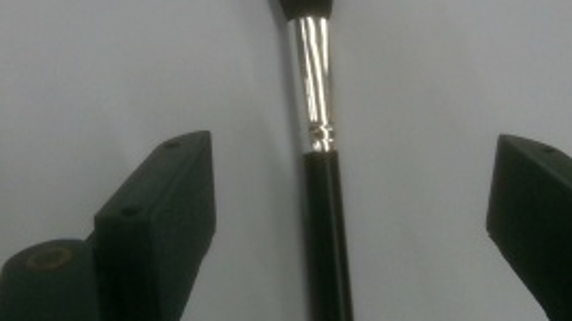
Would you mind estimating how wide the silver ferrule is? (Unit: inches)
Approximately 0.5 in
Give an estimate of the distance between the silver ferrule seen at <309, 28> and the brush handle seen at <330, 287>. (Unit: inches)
Approximately 3.5 in
